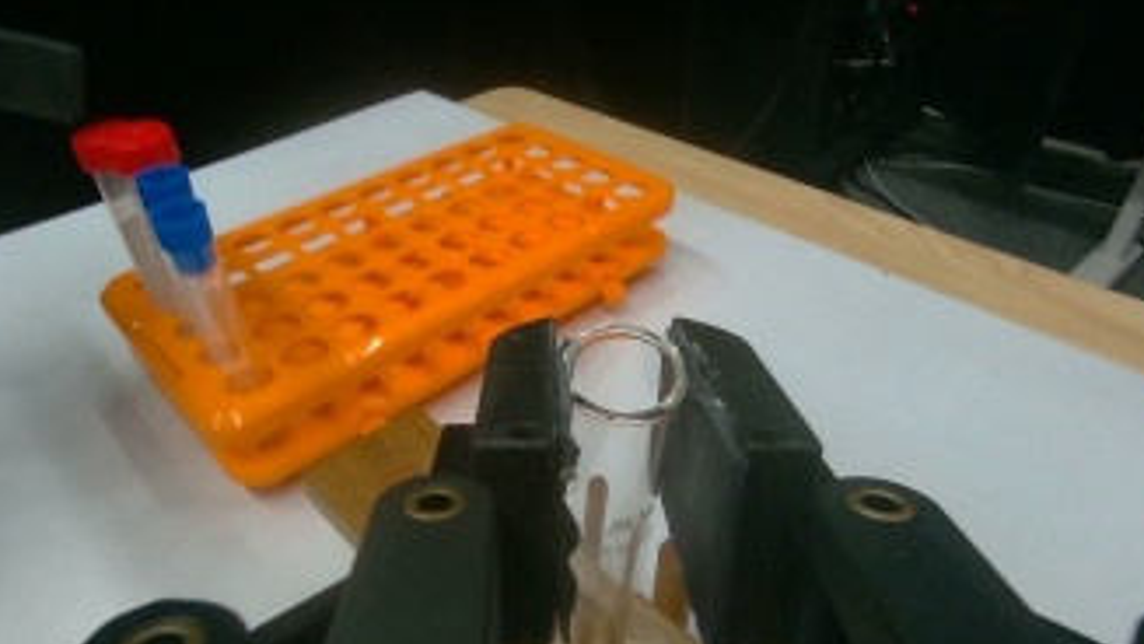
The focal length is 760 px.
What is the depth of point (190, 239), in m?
0.222
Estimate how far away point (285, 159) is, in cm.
53.1
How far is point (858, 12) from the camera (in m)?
1.678
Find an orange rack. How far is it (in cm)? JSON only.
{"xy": [498, 232], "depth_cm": 34.5}
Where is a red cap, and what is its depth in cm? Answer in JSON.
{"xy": [124, 145], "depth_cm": 24.5}
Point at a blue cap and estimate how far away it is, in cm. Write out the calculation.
Pixel: (180, 215)
Edges: (174, 202), (197, 271)
Span in pixels = √((197 - 174)² + (271 - 202)²) = 73 px
Physical span ≈ 2.1 cm
Distance = focal length · physical span / span in pixels = 760 · 2.1 / 73 = 21.9 cm
